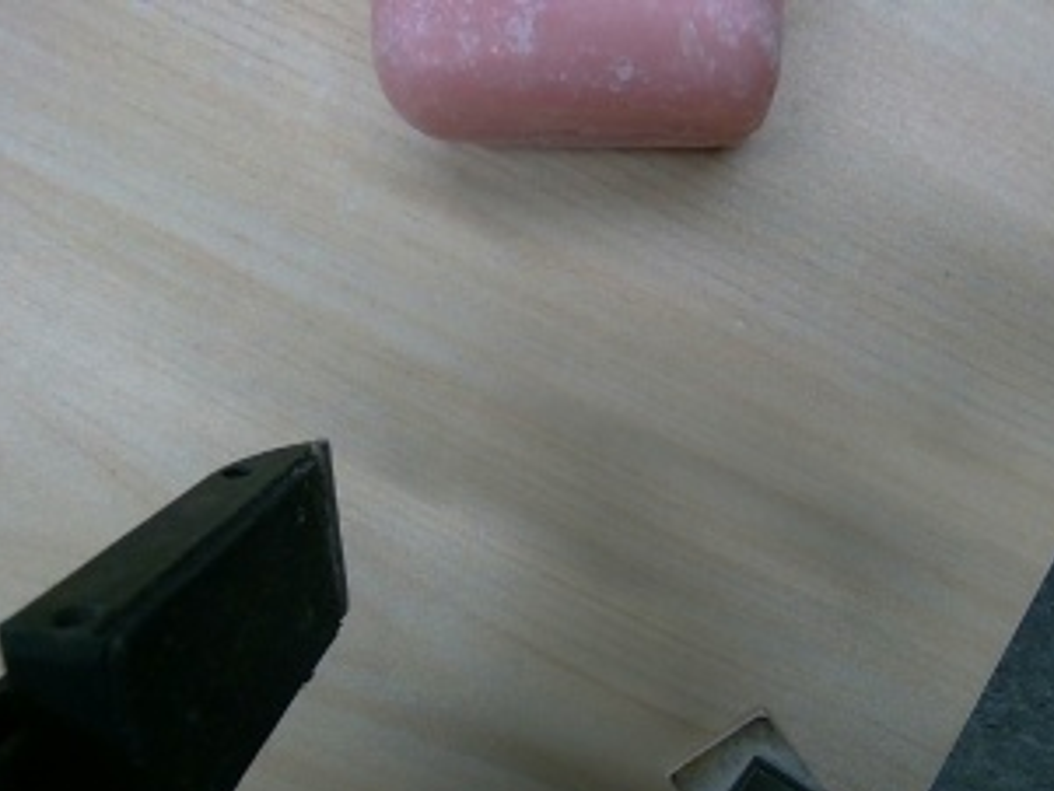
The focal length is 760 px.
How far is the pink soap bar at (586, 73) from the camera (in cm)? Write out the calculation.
True size ≈ 5.2 cm
Edge pixels: (379, 73), (775, 73)
Apparent size = 775 − 379 = 396 px
Depth = focal length × true size ÷ apparent size = 760 × 5.2 ÷ 396 = 10.0 cm
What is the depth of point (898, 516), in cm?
13.5
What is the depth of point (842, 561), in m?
0.135
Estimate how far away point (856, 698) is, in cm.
13.9
